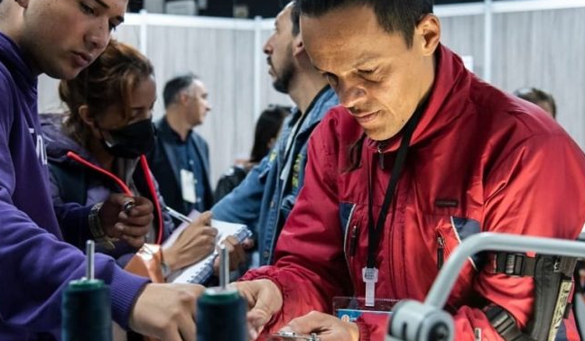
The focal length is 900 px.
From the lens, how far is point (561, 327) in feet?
4.92

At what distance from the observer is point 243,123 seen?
6.26 m

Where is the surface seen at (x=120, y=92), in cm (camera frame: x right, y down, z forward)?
(-47, -21, 243)

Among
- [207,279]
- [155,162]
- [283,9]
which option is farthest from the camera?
[155,162]

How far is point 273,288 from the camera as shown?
1562 mm

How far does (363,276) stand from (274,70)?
1331 millimetres

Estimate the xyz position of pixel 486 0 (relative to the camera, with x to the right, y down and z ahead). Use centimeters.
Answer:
(121, -107, 576)

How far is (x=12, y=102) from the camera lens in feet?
4.38

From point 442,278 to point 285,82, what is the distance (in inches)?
78.0

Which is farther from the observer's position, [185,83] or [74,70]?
[185,83]

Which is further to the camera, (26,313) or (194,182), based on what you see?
(194,182)

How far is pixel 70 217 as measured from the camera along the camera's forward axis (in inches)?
75.1

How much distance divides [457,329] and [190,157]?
3416 mm

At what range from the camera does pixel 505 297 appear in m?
1.39

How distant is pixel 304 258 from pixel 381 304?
300mm

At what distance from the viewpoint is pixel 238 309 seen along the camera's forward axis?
0.89m

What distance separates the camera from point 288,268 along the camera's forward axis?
66.0 inches

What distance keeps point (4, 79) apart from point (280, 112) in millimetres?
3059

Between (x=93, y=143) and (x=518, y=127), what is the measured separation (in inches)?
52.3

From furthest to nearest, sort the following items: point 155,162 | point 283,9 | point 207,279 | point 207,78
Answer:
point 207,78, point 155,162, point 283,9, point 207,279

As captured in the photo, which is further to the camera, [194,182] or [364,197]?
[194,182]

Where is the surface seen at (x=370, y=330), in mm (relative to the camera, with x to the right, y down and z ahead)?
(118, 242, 1361)

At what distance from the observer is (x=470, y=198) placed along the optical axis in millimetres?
1485
